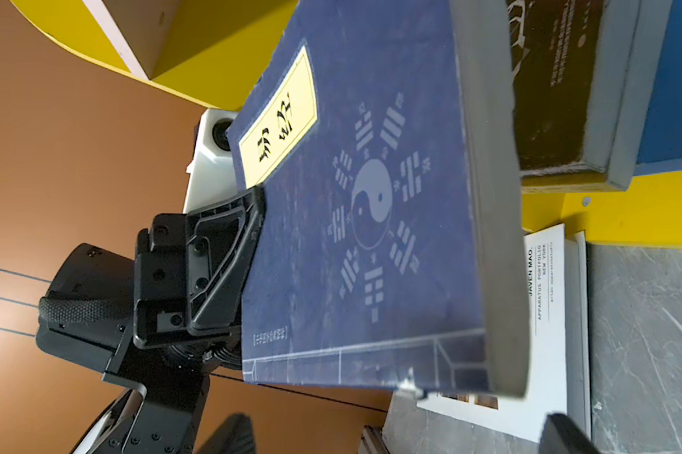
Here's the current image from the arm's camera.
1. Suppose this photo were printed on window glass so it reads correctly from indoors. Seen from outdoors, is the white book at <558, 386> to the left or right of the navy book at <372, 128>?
left
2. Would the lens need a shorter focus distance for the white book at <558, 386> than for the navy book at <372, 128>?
no
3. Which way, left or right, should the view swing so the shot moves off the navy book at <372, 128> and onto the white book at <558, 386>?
right
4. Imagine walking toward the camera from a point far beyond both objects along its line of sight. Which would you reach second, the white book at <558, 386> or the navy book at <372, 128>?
the navy book
